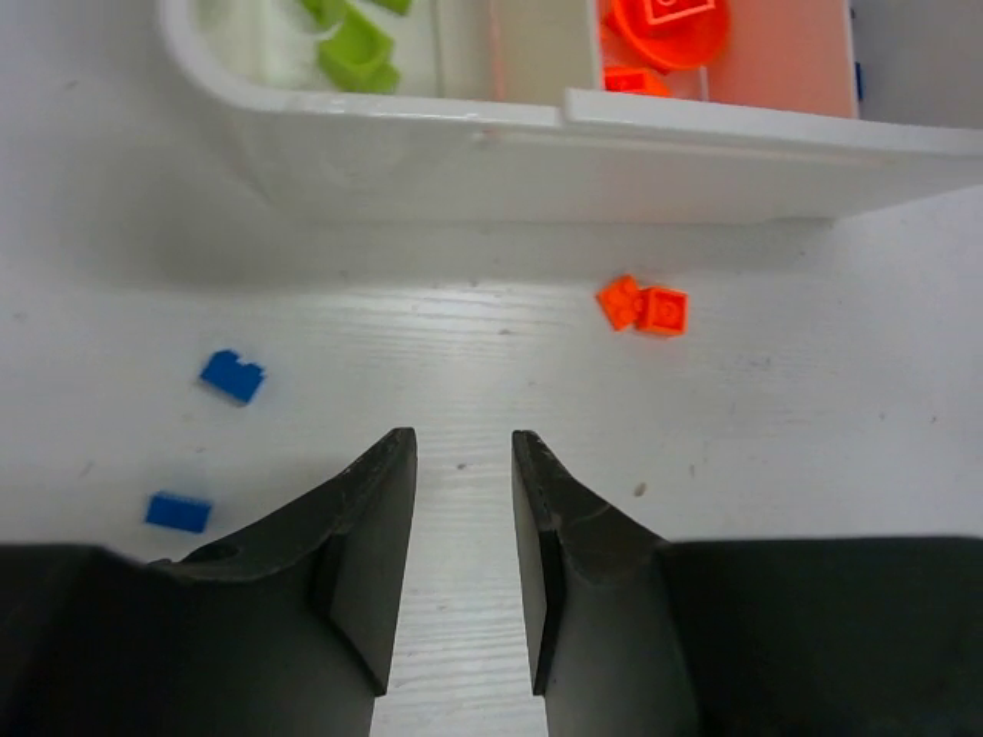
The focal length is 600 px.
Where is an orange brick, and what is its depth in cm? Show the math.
Location: (664, 315)
Edge pixels: (660, 332), (668, 288)
Size in pixels = √((668 − 660)² + (332 − 288)²) = 45 px
True size ≈ 1.7 cm
Distance from the camera = focal length × true size / size in pixels = 600 × 1.7 / 45 = 22.7 cm
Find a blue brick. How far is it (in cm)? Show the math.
Location: (234, 376)
Edge pixels: (209, 361), (257, 388)
Size in pixels = √((257 − 209)² + (388 − 361)²) = 55 px
True size ≈ 1.5 cm
Distance from the camera = focal length × true size / size in pixels = 600 × 1.5 / 55 = 16.4 cm
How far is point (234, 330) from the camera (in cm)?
18.2
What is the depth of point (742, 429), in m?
0.242
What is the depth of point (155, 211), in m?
0.176
